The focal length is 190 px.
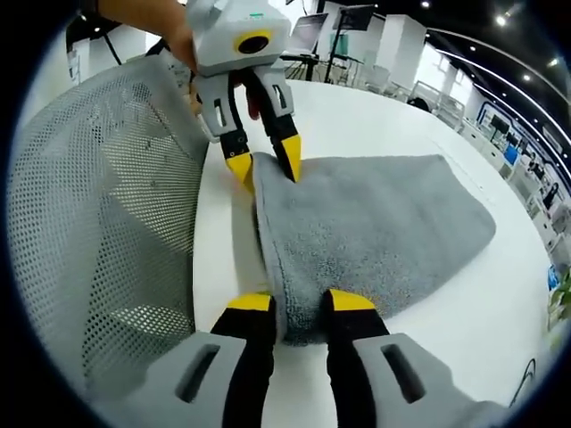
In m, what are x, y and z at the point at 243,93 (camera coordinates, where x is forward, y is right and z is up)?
(0.443, -0.148, 0.329)

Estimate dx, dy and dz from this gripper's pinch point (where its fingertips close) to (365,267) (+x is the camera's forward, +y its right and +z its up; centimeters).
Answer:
(0.8, 4.3, 1.1)

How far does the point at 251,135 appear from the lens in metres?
0.28

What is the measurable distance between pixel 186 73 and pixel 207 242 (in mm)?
1280

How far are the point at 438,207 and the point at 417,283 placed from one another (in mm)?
124

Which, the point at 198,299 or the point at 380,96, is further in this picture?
the point at 380,96

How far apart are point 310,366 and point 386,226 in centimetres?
13.8

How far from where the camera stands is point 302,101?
44.1cm

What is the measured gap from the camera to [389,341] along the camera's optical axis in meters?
0.05

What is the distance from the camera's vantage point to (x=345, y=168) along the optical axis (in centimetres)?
21.2

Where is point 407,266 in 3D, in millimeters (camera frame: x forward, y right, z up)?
(138, 97, -49)

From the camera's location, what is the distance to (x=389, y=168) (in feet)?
0.74

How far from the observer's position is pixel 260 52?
10.2cm

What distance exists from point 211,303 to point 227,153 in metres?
0.12

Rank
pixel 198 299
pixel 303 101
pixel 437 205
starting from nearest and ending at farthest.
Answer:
pixel 198 299
pixel 437 205
pixel 303 101

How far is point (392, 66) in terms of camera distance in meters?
2.73

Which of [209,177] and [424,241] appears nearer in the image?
[424,241]

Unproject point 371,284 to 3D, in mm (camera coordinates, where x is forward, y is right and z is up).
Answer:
(126, 57, -56)

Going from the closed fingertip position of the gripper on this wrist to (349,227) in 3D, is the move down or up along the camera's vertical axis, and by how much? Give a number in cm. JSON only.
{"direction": "up", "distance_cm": 4.0}

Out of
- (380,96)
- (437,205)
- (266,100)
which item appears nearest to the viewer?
(266,100)

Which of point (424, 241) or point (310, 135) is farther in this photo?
point (310, 135)

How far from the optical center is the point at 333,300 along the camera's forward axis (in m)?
0.09

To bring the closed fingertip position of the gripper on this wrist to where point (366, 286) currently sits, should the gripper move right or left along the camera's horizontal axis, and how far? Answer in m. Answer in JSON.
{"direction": "right", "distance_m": 0.041}

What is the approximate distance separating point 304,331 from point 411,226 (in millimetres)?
146

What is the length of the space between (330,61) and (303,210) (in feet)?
6.76

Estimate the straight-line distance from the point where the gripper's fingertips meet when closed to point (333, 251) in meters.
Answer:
0.03

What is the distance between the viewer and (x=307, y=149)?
26.9 cm
